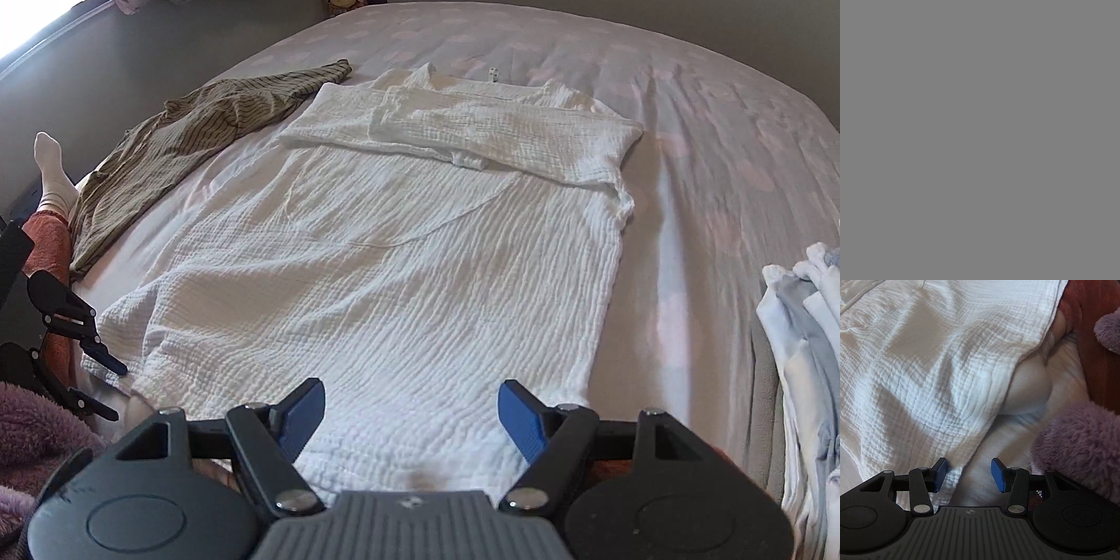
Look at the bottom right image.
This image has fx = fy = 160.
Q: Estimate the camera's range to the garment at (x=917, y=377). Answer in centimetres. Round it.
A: 29
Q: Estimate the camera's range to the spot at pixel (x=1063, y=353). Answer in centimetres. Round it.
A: 48
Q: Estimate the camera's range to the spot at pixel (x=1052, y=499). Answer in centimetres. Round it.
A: 6
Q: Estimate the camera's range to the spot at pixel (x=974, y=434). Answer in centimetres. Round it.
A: 35
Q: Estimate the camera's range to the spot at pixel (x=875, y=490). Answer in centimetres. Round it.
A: 7
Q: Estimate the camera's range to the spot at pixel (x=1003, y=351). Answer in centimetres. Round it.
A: 31
